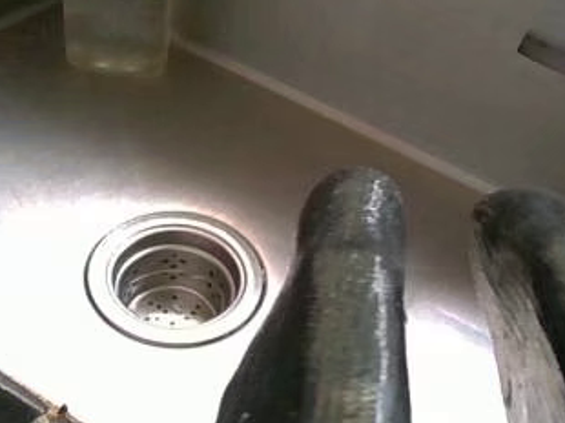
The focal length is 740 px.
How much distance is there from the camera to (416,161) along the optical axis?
1.813ft

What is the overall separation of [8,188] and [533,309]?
449 millimetres

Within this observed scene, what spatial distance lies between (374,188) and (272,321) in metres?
0.030

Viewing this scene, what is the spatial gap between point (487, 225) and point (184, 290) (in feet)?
1.261

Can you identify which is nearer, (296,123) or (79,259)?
(79,259)

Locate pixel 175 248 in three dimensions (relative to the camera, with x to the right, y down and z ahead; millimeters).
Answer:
(-66, 23, 468)

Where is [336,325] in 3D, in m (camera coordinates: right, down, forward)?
(0.005, 0.010, 0.063)

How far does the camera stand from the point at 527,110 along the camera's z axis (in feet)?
1.587

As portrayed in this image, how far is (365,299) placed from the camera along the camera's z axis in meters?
0.066

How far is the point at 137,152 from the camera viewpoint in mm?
515

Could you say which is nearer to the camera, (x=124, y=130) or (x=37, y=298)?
(x=37, y=298)

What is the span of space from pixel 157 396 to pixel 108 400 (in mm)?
24

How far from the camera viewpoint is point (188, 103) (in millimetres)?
564

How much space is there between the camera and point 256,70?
0.590 meters

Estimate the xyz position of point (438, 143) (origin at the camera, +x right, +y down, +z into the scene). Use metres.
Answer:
(0.116, -0.051, 0.536)

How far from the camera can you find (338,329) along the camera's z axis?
0.062 metres

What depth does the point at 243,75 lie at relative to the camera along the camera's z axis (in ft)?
1.961

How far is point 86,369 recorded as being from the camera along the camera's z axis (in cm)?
39.2

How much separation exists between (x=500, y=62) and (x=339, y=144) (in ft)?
0.451

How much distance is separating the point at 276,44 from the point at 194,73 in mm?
72
